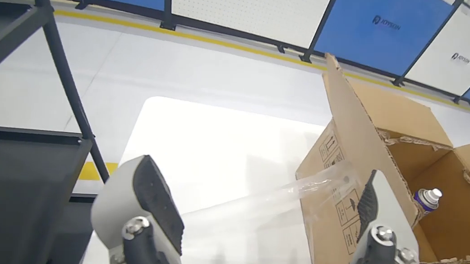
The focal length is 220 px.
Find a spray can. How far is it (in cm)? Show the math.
Pixel: (427, 198)
Edge pixels: (423, 189), (436, 208)
Apparent size = sqrt((436 - 423)**2 + (208 - 189)**2) = 23 px
Actual size ~ 4.1 cm
Distance = focal length * actual size / apparent size = 220 * 4.1 / 23 = 39.2 cm
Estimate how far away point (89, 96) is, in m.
1.254
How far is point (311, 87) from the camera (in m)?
2.065
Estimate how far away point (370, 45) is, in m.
2.366
